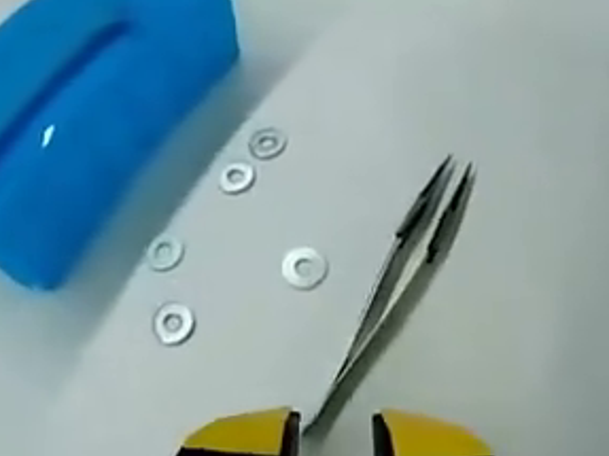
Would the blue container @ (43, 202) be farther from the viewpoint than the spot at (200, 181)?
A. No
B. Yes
A
